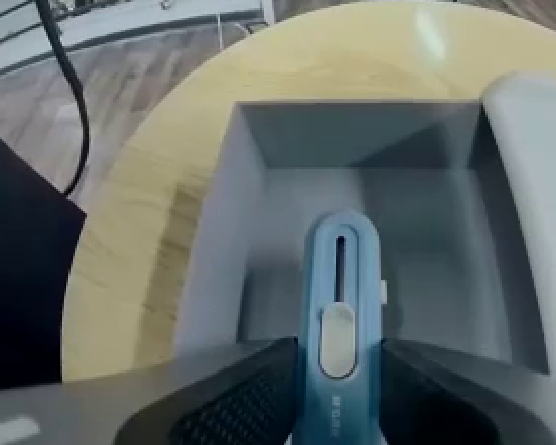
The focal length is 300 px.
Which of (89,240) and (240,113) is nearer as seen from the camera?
(240,113)

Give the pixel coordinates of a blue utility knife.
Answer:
(335, 345)

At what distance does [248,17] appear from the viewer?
4.982 ft

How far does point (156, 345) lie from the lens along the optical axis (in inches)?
6.31

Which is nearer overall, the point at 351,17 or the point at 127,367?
the point at 127,367

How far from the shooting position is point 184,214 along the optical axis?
0.192 meters

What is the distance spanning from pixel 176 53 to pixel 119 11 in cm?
78.9

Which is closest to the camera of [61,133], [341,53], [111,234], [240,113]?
[240,113]

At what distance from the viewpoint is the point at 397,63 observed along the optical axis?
224 millimetres

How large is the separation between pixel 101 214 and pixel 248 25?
1664 millimetres

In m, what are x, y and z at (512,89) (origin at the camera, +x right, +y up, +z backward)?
(0.100, 0.058, -0.099)

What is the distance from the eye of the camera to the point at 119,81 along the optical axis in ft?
4.896

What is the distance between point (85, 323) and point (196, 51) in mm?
1656

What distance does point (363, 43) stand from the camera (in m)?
0.241

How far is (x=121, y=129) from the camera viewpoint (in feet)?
4.289

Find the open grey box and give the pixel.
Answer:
[218, 236]

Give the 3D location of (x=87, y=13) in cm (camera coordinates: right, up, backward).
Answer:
(-149.5, 149.2, -186.2)

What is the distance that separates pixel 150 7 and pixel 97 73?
1.871 ft

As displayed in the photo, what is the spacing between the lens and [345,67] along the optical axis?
0.229 metres
